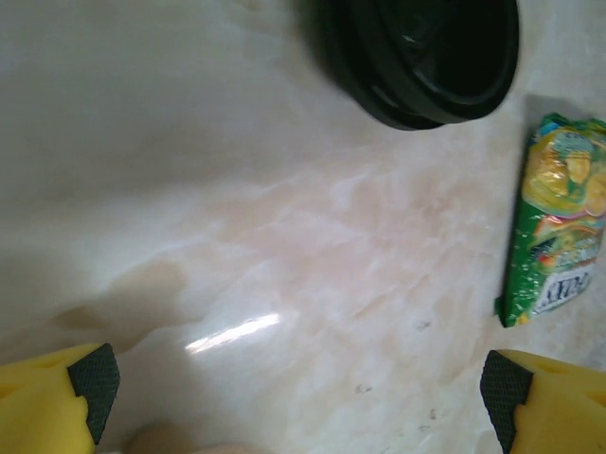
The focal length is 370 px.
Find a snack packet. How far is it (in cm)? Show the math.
Position in the image: (559, 218)
Opposite edges: (541, 313), (577, 121)
Span in pixels = √((577 − 541)² + (313 − 121)²) = 195 px
Physical span ≈ 13.9 cm
Depth = focal length × physical span / span in pixels = 370 × 13.9 / 195 = 26.4 cm
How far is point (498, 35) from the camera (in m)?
0.158
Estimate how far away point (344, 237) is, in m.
0.170
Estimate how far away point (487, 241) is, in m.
0.245
